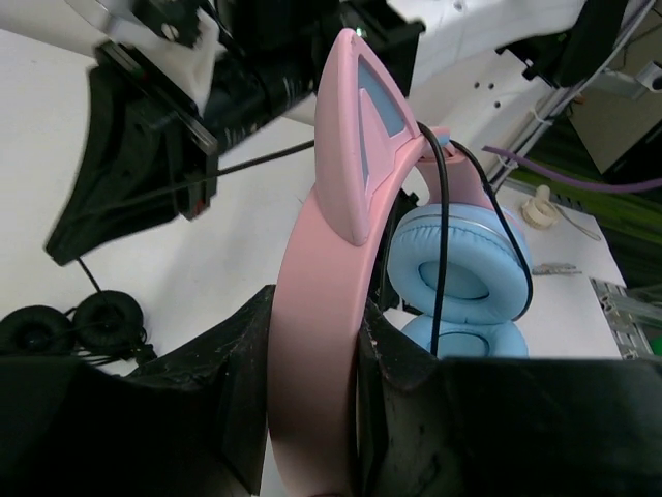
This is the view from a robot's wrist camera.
how much further is the spot at (606, 134) than the spot at (216, 231) from the cam
No need to be exact. 2595 mm
